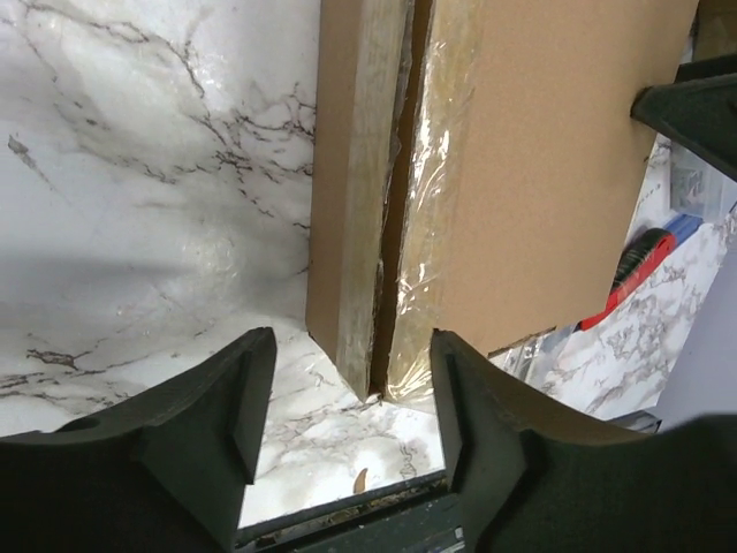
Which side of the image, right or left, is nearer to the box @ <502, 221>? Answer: right
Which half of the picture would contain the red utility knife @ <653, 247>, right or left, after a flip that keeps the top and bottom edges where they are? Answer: left
